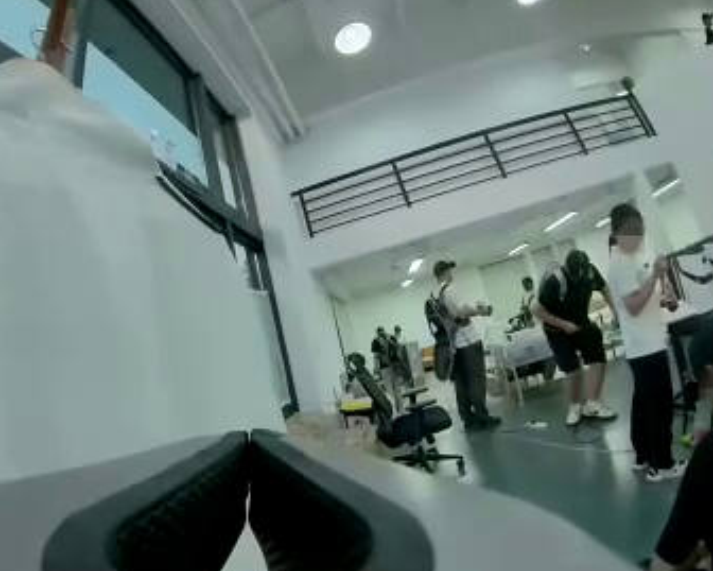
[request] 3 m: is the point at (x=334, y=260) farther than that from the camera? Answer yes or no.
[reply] Yes
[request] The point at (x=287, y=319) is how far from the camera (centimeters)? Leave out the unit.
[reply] 354.9
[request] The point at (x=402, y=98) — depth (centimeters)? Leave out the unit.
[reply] 484.8
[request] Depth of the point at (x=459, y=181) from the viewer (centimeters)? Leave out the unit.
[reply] 475.2
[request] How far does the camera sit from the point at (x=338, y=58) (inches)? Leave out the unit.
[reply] 174.7
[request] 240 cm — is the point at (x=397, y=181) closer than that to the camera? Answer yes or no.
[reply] No
